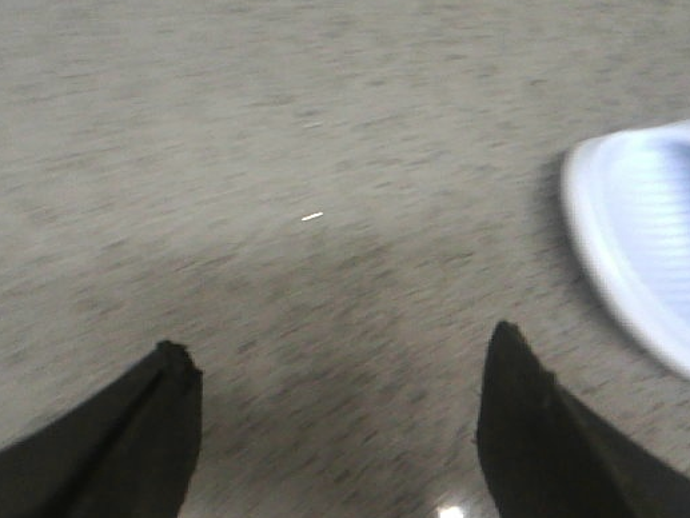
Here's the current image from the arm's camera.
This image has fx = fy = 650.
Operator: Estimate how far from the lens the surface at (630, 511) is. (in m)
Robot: Close to 0.072 meters.
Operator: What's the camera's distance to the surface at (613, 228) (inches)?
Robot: 8.6 inches or so.
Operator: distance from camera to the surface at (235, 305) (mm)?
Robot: Somewhere near 233 millimeters.
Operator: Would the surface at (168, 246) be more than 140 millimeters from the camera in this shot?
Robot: yes
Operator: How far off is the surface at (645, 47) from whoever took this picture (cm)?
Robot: The surface at (645, 47) sits about 27.4 centimeters away.
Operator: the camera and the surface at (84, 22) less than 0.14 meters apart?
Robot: no
